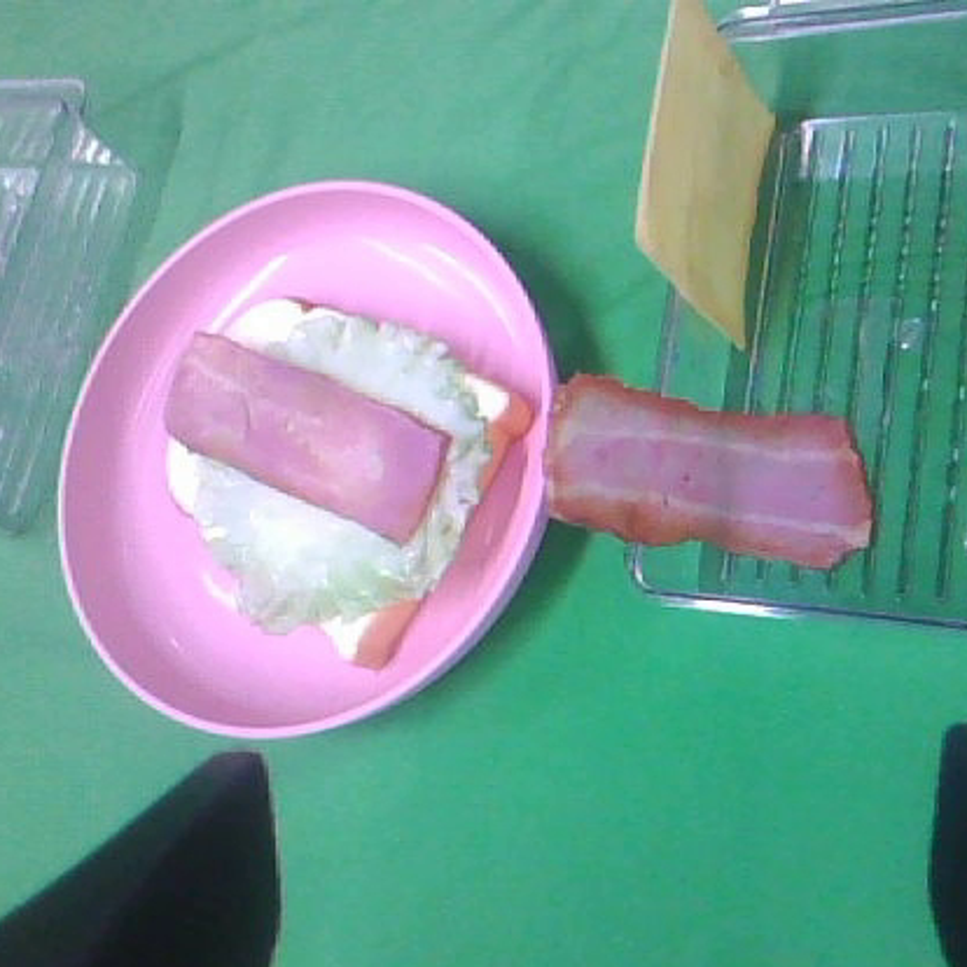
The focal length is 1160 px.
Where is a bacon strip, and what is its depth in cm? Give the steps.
Position in the image: (650, 468)
Edges: (699, 539), (721, 414)
Apparent size = √((721 − 699)² + (539 − 414)²) = 127 px
Real size ≈ 4.0 cm
Depth = focal length × real size / apparent size = 1160 × 4.0 / 127 = 36.5 cm
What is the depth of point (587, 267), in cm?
42.5
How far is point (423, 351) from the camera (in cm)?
41.0
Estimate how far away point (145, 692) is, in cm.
41.1
